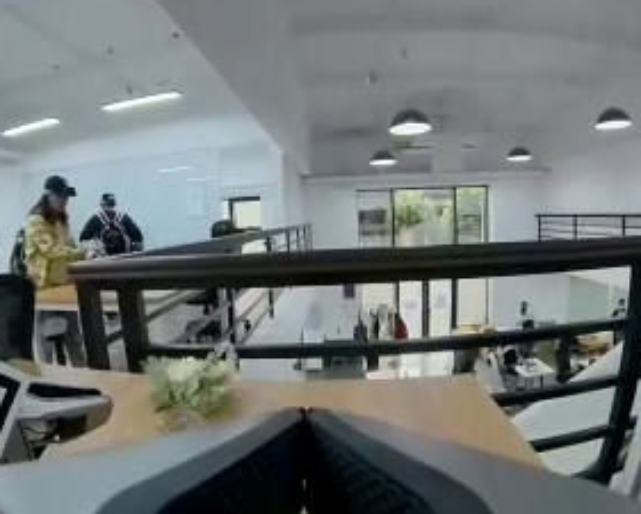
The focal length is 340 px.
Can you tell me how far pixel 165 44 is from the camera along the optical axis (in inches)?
162.08

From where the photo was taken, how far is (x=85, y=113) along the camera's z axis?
492.9cm

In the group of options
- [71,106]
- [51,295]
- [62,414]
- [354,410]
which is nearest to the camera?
[62,414]

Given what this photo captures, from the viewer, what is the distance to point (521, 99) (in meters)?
5.86

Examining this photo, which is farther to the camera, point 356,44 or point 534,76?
point 534,76

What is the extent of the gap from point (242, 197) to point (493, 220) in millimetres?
5025

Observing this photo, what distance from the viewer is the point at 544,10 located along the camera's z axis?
3.42 m

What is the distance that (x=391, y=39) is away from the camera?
170.71 inches

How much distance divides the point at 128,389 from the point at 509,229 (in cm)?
748.8

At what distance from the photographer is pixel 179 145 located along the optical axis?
5291 millimetres

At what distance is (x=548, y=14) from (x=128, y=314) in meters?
5.50

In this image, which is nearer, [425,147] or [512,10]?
[512,10]

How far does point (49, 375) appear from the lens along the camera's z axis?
0.73 m

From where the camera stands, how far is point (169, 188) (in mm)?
5309

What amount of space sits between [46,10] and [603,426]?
5.54m

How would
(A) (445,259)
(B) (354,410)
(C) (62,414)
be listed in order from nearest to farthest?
(C) (62,414), (B) (354,410), (A) (445,259)

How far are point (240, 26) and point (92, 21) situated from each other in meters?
2.78

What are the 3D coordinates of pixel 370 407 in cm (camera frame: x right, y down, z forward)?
(9.5, 28.3, 61.8)

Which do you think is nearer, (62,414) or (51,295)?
(62,414)

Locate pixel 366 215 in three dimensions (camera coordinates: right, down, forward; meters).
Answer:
(0.927, -0.834, 6.929)

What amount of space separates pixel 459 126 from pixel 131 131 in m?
6.19

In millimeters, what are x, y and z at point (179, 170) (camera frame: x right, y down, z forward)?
(-2317, -1421, 5316)

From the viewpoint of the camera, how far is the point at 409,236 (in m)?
6.80
